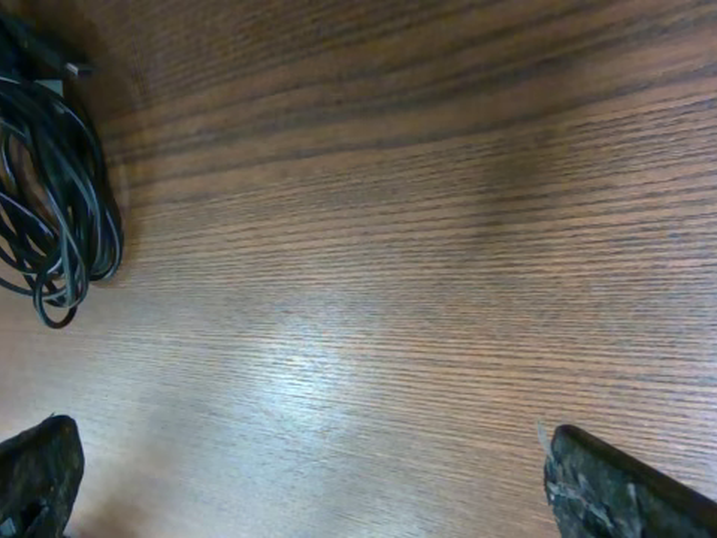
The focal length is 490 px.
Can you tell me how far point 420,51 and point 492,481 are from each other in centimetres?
14.2

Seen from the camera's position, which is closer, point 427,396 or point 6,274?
point 427,396

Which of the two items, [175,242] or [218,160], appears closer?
[218,160]

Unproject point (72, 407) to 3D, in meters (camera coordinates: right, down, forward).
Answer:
(-0.201, 0.097, 0.323)

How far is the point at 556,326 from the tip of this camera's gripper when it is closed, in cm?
7.9

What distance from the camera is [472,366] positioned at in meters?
0.156

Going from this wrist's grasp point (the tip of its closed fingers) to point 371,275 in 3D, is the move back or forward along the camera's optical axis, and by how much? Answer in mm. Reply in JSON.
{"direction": "forward", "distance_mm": 65}

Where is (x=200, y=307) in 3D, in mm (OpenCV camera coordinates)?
(-70, 17, 209)

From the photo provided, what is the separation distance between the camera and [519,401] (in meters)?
0.154

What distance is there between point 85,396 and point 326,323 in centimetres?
22.1

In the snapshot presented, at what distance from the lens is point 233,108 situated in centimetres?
15.7

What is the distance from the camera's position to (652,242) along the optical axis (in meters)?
0.119

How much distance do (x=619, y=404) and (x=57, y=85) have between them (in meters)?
0.226

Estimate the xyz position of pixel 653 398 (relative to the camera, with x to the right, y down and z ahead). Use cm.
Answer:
(7.8, 3.4, 13.4)

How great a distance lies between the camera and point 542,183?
0.124m

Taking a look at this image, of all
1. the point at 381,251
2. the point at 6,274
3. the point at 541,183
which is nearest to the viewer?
the point at 541,183

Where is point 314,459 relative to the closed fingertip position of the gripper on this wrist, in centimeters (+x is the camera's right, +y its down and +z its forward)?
(-1.2, 5.1, 12.1)

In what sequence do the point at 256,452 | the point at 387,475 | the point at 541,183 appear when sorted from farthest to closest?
the point at 256,452 → the point at 387,475 → the point at 541,183

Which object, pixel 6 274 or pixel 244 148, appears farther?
pixel 6 274

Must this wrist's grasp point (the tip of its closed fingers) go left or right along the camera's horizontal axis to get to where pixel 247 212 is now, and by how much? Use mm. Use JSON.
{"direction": "left", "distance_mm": 32}

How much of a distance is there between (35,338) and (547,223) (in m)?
0.327

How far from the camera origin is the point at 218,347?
215 millimetres

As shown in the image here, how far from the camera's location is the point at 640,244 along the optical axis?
0.120 meters

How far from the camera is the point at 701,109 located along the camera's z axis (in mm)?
105

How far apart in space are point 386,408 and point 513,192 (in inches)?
3.70

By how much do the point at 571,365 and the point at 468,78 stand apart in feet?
0.273

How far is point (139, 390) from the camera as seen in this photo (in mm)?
267
